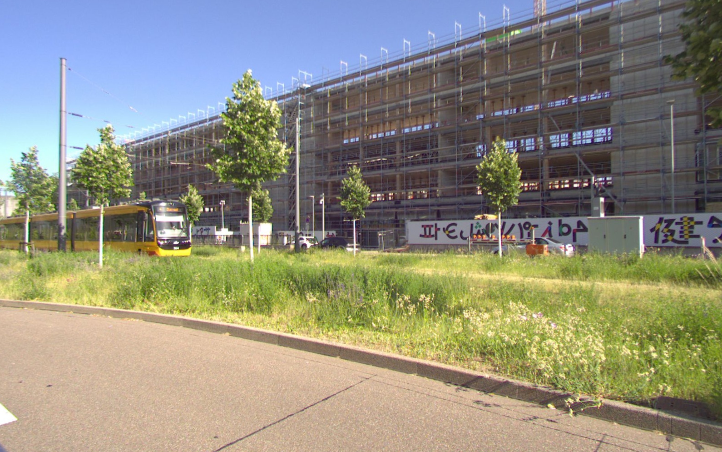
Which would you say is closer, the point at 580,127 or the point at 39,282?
the point at 39,282

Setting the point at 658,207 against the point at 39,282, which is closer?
the point at 39,282

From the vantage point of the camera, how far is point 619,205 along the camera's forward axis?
37878 millimetres

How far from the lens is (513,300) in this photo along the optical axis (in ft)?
28.6

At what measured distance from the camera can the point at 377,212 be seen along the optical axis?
168 ft

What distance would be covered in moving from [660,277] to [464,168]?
32813 mm

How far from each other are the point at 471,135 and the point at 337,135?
22.0 metres

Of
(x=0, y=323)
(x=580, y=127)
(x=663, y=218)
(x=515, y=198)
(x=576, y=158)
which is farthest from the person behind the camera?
(x=580, y=127)

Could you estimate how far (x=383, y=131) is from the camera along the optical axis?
59.3 meters

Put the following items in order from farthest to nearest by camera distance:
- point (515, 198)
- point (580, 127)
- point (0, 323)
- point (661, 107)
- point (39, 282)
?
1. point (580, 127)
2. point (661, 107)
3. point (515, 198)
4. point (39, 282)
5. point (0, 323)

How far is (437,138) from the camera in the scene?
48449 mm

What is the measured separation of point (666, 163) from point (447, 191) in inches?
778

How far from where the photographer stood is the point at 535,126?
1752 inches

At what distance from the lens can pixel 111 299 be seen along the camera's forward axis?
8831mm

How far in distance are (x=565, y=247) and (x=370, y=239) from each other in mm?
36906

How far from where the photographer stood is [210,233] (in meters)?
63.1

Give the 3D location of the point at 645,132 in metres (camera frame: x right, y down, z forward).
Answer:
(22.62, -7.26, 36.72)

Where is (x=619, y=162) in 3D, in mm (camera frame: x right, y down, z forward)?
(21159, -5058, 37863)

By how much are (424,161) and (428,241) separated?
38.5 feet

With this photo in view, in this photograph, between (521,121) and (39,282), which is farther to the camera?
(521,121)

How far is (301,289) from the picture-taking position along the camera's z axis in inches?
367

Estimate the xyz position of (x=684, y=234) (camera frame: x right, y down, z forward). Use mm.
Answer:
(20295, 492, 29153)

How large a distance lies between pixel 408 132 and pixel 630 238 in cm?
3789
